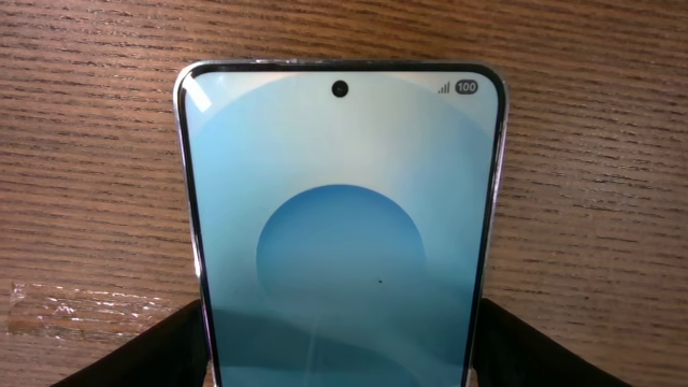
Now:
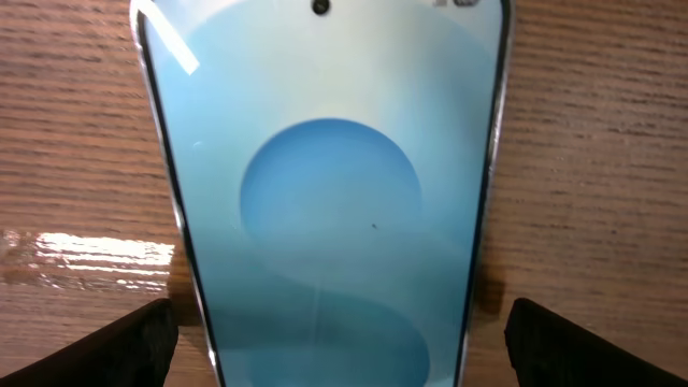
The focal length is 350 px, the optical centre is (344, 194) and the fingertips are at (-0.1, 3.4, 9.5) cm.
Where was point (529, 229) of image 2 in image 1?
[505, 293]
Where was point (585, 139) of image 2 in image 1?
[553, 213]
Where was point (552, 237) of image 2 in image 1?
[527, 301]
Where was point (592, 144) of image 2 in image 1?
[560, 218]
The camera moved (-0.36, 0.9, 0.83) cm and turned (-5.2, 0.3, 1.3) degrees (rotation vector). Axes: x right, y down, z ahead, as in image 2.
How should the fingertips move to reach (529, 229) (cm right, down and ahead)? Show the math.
Same point in image 1: (505, 293)
Lens distortion: small
Corrected for the turn = (505, 293) rotated by (5.2, -0.3, -1.3) degrees = (501, 256)
Shift in x = 501 - 529 = -28 px
Pixels from centre = 501 - 344 = 157 px
Depth = (focal length * move right - pixels from centre * move ahead) / shift = (350 * (-0.36) - 157 * 0.83) / (-28) = (-126 - 130.31) / (-28) = -256.31 / (-28) = 9.2 cm
Right of the camera = (x - centre x) * depth / focal length = (529 - 344) * 9.2 / 350 = 4.9 cm
Down from the camera = (y - centre y) * depth / focal length = (229 - 194) * 9.2 / 350 = 0.9 cm
From the fingertips = (right, down, depth) - fingertips = (4.9, 0.9, 9.2) - (-0.1, 3.4, 9.5) = (5.0, -2.5, -0.3) cm
Between the fingers? no
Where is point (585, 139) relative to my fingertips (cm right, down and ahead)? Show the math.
Same point in image 1: (553, 213)
Lens distortion: small
Corrected for the turn = (553, 213) rotated by (5.2, -0.3, -1.3) degrees = (550, 176)
Shift in y = 176 - 139 = 37 px
Pixels from centre = 176 - 194 = -18 px
Depth = (focal length * move down - pixels from centre * move ahead) / shift = (350 * 0.9 - (-18) * 0.83) / 37 = (315 - (-14.94)) / 37 = 329.94 / 37 = 8.9 cm
Right of the camera = (x - centre x) * depth / focal length = (585 - 344) * 8.9 / 350 = 6.1 cm
Down from the camera = (y - centre y) * depth / focal length = (139 - 194) * 8.9 / 350 = -1.4 cm
From the fingertips = (right, down, depth) - fingertips = (6.1, -1.4, 8.9) - (-0.1, 3.4, 9.5) = (6.2, -4.8, -0.6) cm
Between the fingers? no
